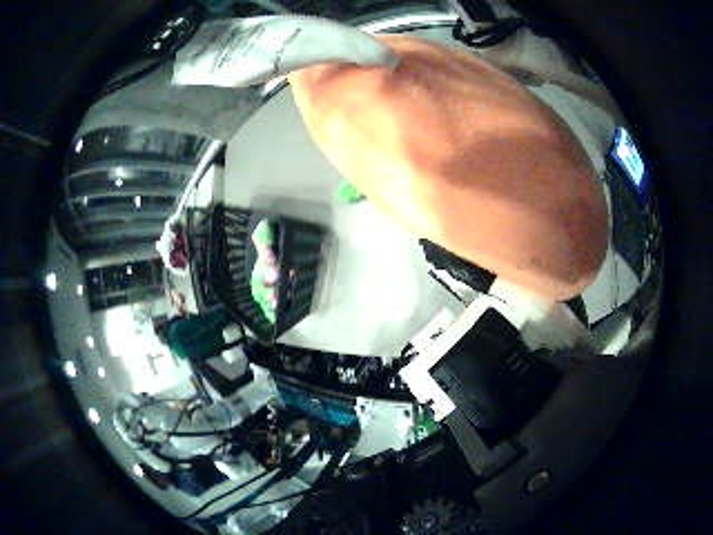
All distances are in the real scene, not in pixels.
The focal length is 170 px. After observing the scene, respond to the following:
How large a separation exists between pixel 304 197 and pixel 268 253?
0.586 feet

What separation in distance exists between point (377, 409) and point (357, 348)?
0.16m

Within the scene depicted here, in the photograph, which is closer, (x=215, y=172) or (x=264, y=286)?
(x=264, y=286)

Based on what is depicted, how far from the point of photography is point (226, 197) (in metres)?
0.60

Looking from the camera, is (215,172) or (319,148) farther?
(215,172)

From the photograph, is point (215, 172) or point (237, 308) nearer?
point (237, 308)

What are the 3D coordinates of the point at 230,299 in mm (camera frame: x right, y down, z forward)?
(-387, 115, 449)

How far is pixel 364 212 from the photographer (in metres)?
0.35

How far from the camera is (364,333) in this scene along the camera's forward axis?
377 mm

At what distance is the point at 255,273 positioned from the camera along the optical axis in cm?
43.3

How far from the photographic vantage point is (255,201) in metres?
0.51

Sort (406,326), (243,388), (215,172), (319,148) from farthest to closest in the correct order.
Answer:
(215,172) > (243,388) > (319,148) > (406,326)

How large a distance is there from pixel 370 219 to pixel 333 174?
15.0 centimetres

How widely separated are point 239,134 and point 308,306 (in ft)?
2.71

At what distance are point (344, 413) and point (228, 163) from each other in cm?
107.4

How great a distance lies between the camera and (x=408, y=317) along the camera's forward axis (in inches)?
12.91

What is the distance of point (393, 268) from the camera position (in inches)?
13.11

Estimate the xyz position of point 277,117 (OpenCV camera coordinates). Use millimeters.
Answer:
(-273, -524, 442)

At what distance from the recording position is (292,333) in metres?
0.49

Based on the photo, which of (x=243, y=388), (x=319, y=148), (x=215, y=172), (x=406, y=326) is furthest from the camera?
(x=215, y=172)

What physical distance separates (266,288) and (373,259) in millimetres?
285

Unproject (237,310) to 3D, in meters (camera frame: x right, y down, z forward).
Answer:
(-0.332, 0.136, 0.410)

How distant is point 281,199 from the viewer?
44.9 cm
